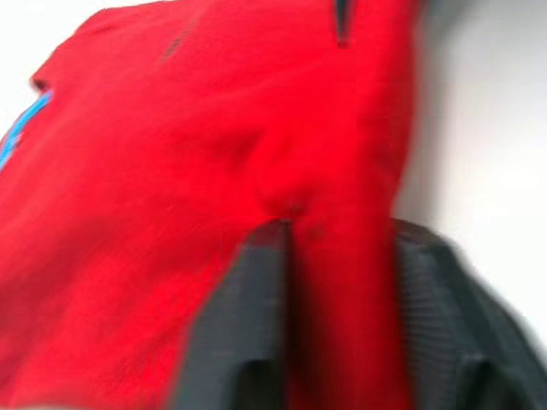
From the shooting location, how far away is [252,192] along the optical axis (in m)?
0.102

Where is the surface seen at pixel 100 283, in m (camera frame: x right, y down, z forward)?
(-0.045, 0.021, 0.110)

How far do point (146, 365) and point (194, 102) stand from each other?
0.249 feet

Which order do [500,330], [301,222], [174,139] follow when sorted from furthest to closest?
[174,139]
[301,222]
[500,330]

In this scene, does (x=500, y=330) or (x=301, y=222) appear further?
(x=301, y=222)

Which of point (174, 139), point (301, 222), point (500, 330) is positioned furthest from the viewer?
point (174, 139)

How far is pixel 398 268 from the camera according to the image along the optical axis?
0.242 feet

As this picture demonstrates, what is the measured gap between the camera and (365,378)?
0.231 feet

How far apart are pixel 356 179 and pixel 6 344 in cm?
11.1

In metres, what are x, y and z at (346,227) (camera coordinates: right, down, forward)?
(0.014, 0.004, 0.079)

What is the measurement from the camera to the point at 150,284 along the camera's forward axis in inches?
3.99

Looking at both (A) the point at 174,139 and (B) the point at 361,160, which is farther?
(A) the point at 174,139

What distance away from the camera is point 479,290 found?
6.5 centimetres

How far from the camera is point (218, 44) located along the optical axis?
0.464ft

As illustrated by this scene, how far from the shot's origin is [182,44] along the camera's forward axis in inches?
6.02

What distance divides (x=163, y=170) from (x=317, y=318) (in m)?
0.065

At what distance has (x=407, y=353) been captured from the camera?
6.9 centimetres

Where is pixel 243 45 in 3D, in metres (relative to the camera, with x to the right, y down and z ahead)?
(-0.010, -0.053, 0.136)

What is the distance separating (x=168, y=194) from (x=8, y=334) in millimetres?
64

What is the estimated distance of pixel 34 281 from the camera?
0.401 ft

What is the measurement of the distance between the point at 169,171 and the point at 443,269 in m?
0.078

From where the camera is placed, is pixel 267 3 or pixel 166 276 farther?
pixel 267 3

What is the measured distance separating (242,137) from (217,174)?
13mm
